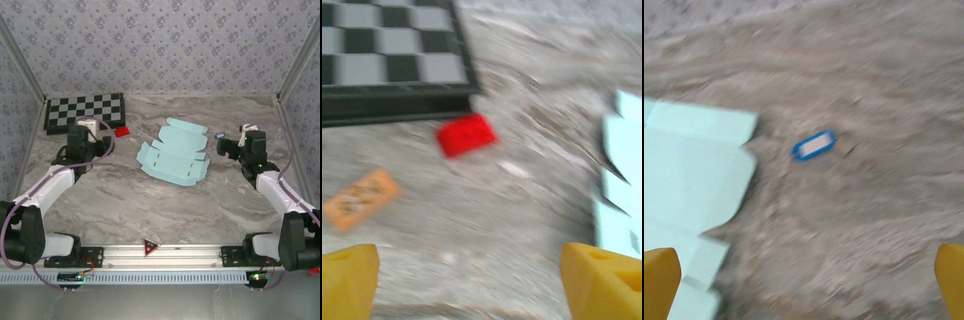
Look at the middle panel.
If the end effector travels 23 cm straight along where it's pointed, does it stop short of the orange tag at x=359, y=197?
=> Nope.
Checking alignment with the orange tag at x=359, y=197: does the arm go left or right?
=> Left.
